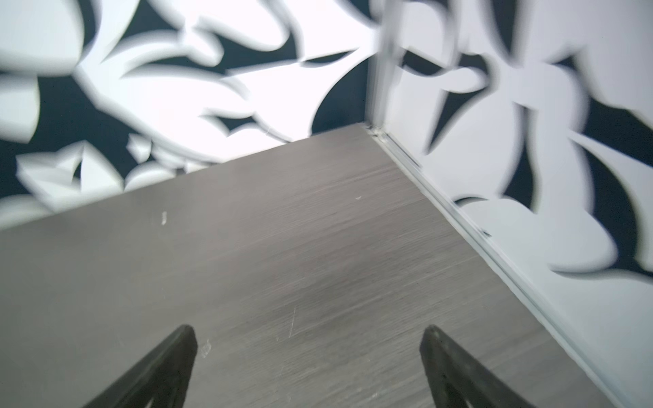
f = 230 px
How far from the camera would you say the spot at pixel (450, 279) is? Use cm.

26.8 cm.

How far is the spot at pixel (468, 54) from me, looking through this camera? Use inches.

11.3 in.

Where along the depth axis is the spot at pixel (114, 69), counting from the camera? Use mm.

343 mm.

